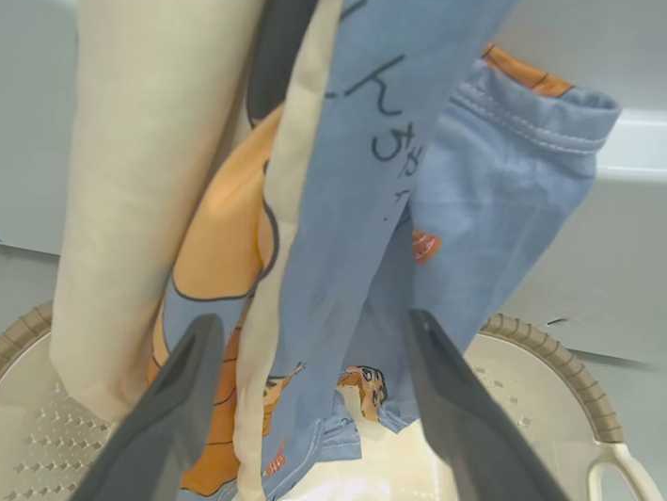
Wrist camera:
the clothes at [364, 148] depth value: 9.5 cm
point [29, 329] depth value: 17.8 cm
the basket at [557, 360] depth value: 22.1 cm
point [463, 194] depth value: 13.9 cm
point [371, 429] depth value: 28.3 cm
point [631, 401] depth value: 36.8 cm
